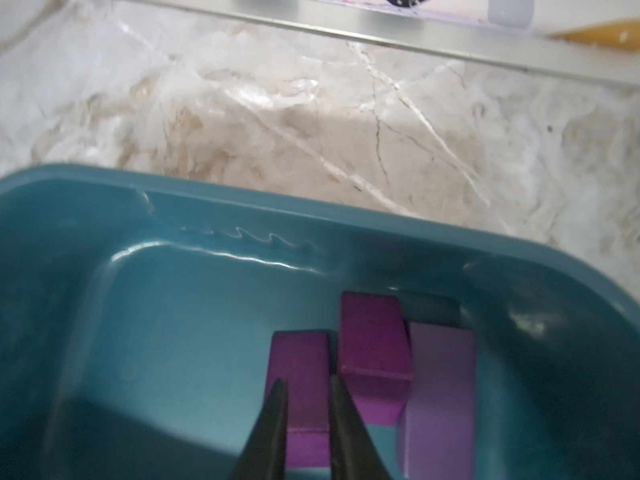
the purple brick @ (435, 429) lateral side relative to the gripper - Right
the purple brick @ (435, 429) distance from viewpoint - 113 mm
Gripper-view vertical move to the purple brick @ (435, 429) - Down
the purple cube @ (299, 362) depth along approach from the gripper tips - 26 mm
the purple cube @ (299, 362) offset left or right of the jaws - 5 mm to the left
